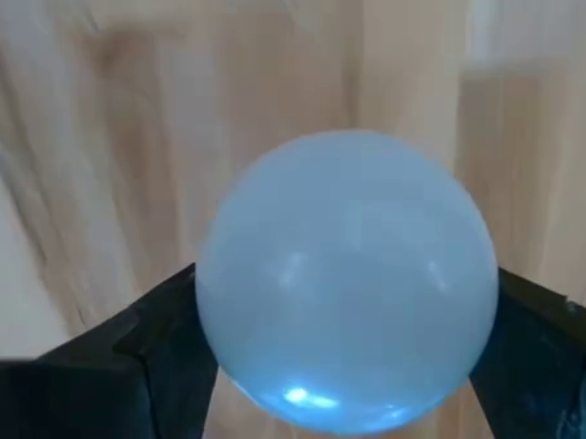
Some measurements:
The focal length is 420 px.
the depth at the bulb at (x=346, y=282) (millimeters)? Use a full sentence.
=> Relative to the camera, the bulb at (x=346, y=282) sits at a depth of 73 millimeters.
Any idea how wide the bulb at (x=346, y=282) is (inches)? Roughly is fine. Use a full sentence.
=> The width of the bulb at (x=346, y=282) is 2 inches.
